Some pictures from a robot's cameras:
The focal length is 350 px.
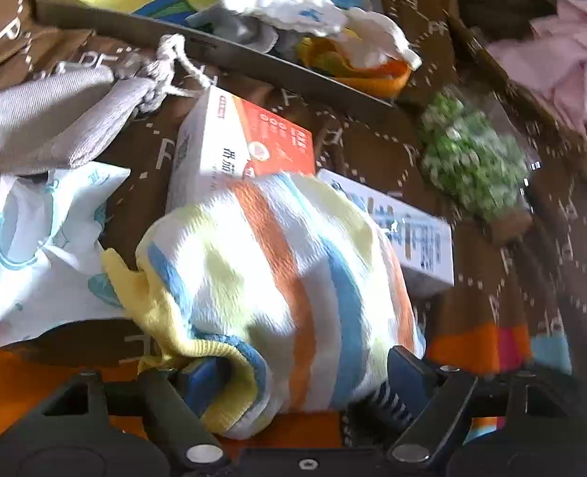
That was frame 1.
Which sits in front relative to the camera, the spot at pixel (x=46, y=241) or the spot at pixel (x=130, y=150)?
The spot at pixel (x=46, y=241).

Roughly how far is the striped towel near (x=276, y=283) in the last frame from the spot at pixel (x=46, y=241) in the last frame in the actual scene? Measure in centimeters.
Approximately 8.9cm.

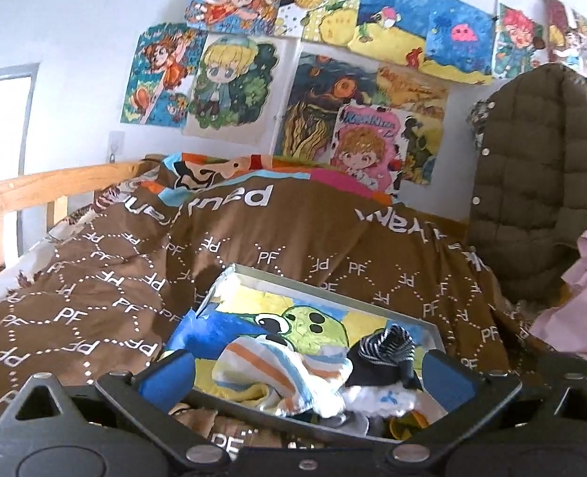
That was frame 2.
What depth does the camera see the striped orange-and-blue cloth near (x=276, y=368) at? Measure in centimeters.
Approximately 34.2cm.

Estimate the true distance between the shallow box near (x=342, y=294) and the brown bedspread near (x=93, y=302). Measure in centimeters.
Approximately 38.5cm.

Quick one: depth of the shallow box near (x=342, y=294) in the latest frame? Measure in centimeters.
Approximately 57.7cm.

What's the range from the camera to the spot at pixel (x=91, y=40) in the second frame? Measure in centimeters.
Approximately 99.9cm.

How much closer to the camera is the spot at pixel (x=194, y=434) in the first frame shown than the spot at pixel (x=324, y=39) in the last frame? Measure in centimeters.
94.7cm.

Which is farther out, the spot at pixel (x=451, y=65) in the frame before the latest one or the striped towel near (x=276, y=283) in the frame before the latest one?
The spot at pixel (x=451, y=65) in the frame before the latest one.

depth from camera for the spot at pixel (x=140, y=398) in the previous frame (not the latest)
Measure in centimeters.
Approximately 7.8cm.

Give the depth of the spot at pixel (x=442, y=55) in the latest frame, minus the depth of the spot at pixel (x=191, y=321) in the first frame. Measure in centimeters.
89.7cm.

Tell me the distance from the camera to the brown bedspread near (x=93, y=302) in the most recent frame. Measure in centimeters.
Approximately 36.7cm.

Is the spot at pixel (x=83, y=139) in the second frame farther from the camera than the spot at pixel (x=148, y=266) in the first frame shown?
Yes.

